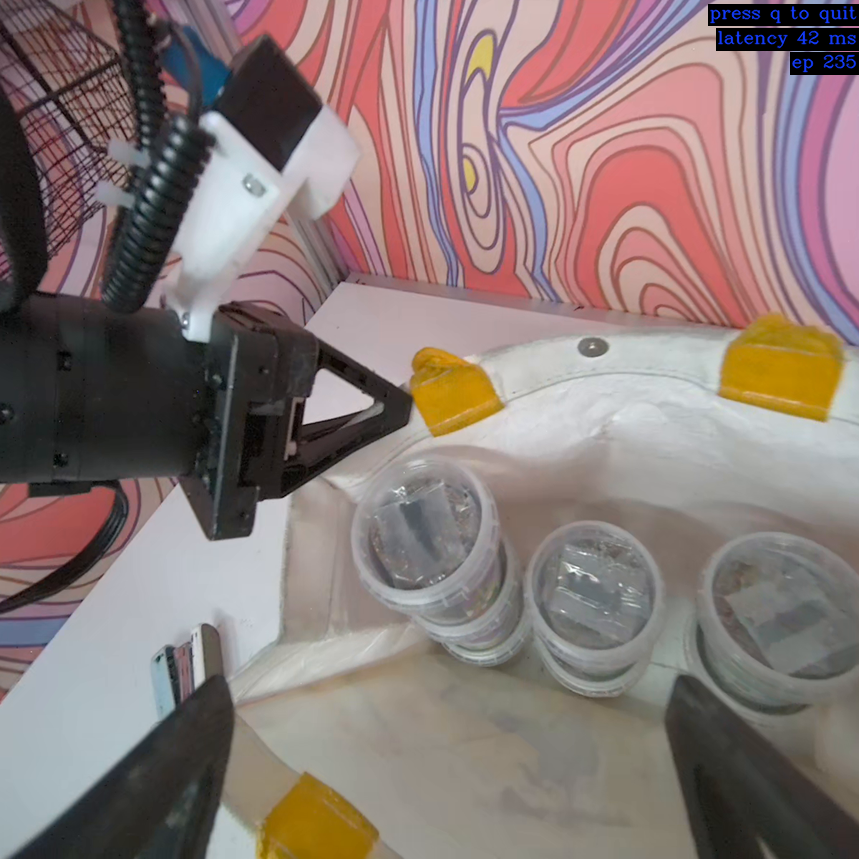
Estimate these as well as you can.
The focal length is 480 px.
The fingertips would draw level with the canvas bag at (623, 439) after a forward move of 0.176m.
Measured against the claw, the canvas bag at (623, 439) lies right.
